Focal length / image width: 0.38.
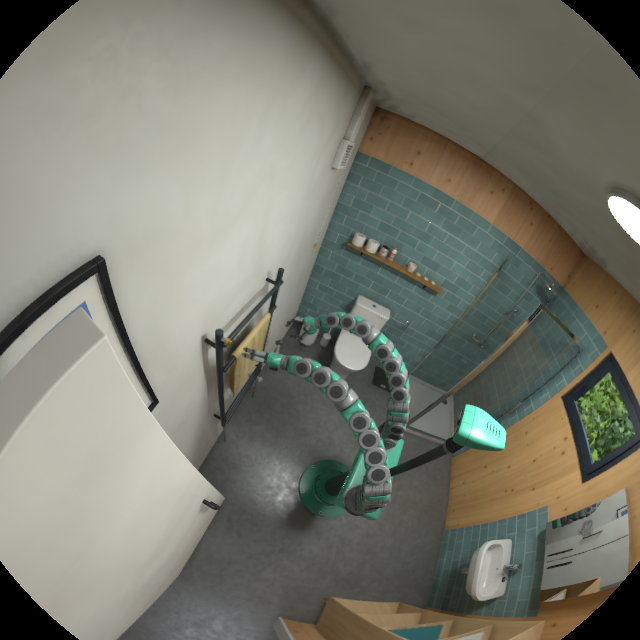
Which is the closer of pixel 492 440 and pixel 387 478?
pixel 492 440

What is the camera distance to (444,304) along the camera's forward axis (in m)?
2.24

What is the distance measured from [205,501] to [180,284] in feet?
2.36

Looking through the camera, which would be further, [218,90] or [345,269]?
[345,269]

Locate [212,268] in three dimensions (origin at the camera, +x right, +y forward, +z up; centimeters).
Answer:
(-34.3, 70.7, 16.4)

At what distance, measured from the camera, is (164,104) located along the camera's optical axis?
230 millimetres

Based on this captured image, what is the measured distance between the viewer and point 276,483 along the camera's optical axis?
165.5 cm

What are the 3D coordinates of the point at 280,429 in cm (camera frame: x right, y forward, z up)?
(-35.9, 202.3, -99.6)

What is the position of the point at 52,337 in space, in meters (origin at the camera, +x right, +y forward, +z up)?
(-0.158, 0.079, -0.010)

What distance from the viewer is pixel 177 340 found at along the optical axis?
68.1 centimetres

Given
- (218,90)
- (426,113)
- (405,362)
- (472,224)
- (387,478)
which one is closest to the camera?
(218,90)

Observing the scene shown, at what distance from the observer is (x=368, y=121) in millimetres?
1453

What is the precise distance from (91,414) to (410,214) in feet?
7.29

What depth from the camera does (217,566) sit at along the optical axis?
98.6cm

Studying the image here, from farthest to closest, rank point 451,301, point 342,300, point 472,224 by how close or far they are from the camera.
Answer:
1. point 342,300
2. point 451,301
3. point 472,224

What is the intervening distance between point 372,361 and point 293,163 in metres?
2.57

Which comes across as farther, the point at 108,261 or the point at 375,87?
the point at 375,87

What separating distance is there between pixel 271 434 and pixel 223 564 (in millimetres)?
1260

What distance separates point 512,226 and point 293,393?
8.661ft

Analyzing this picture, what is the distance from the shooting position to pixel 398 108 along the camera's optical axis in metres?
1.19

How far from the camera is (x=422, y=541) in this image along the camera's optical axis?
147.1cm

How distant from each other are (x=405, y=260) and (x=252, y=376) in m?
1.67

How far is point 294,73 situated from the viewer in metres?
0.45
